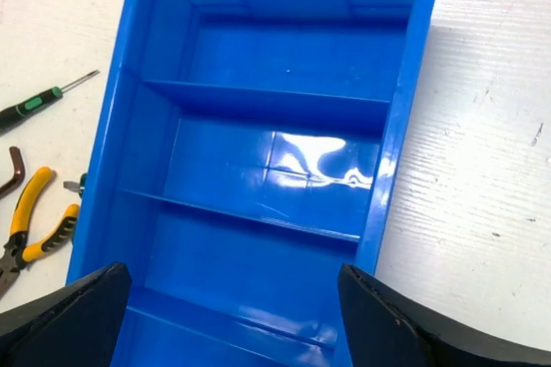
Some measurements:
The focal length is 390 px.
To avoid the thin screwdriver at pixel (x=15, y=114), does the gripper go right or left?
right

Relative position in the image: is the yellow-handled pliers at pixel (x=20, y=253) right or left of the blue tray at pixel (x=257, y=106)?
left

In image coordinates, must the yellow-handled pliers at pixel (x=20, y=253) move up or down to reach the thin screwdriver at pixel (x=15, y=114)?
up

which way does the yellow-handled pliers at pixel (x=20, y=253) move in the image to get to the blue tray at pixel (x=257, y=106), up or down?
up

